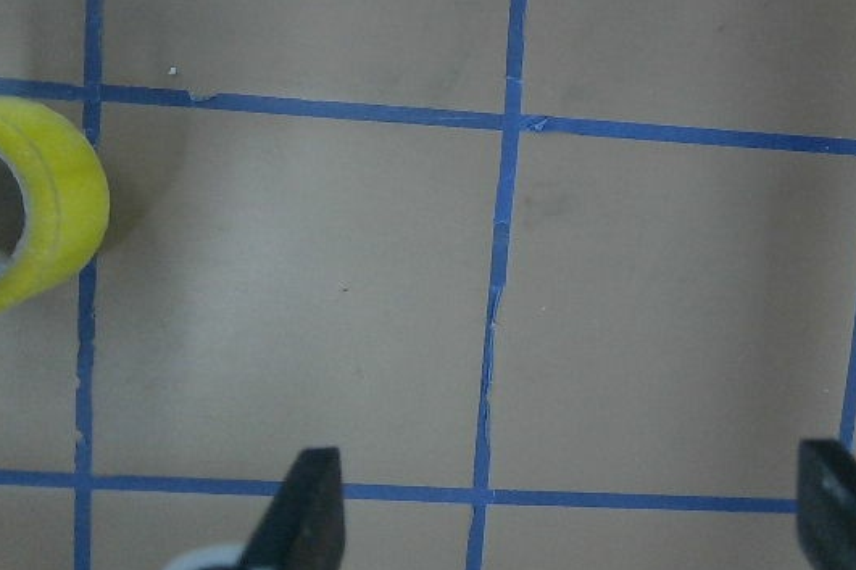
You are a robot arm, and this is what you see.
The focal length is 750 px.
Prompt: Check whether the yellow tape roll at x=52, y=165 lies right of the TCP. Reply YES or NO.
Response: NO

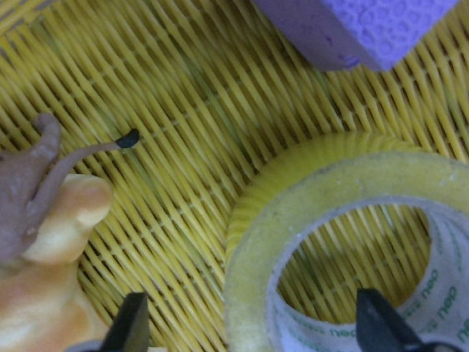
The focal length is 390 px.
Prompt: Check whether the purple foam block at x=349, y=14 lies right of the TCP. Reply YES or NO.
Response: YES

